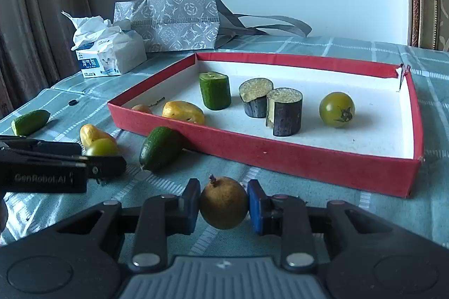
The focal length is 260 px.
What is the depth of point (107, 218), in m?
0.07
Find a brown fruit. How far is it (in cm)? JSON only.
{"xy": [223, 202], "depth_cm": 12.0}
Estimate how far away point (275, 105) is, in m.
0.23
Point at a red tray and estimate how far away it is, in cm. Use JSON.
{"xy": [267, 159], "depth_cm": 19.5}
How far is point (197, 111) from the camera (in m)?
0.26
